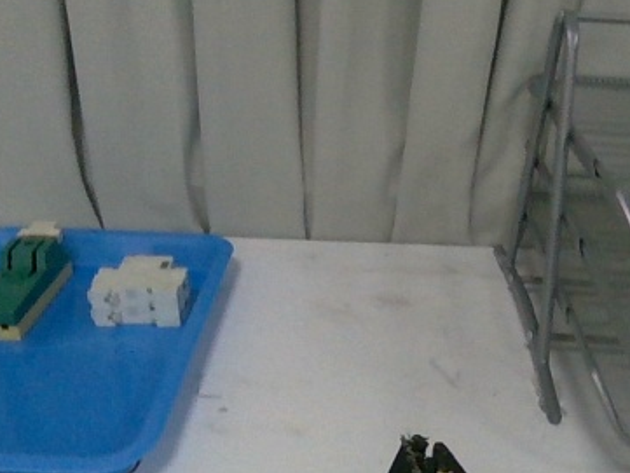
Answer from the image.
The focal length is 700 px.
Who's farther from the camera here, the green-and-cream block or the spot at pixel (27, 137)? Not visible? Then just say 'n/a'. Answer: The spot at pixel (27, 137).
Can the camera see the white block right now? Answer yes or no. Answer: Yes.
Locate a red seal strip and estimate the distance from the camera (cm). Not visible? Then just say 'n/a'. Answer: n/a
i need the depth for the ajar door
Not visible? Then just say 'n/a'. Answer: n/a
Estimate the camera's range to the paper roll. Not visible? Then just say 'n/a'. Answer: n/a
